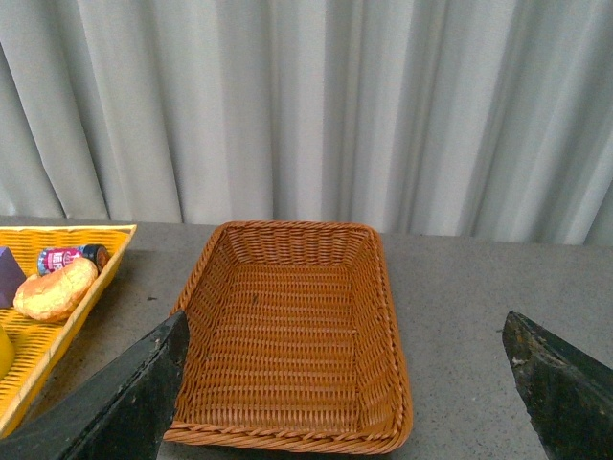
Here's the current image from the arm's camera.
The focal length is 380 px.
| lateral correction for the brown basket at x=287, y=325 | left |
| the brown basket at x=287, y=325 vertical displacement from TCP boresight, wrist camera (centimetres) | 27 down |
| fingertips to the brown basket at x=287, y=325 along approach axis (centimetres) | 28 |
